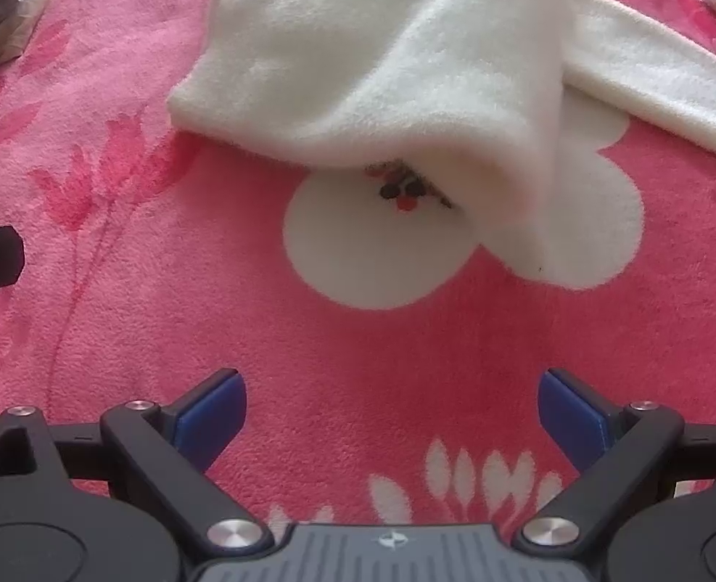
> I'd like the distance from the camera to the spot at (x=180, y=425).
10.3cm
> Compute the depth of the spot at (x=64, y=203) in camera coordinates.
29.9cm
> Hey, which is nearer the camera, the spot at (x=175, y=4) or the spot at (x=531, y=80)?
the spot at (x=531, y=80)
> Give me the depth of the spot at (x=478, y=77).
20.7cm
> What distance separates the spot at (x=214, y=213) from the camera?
28.3cm
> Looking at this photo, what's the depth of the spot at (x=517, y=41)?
21.4cm
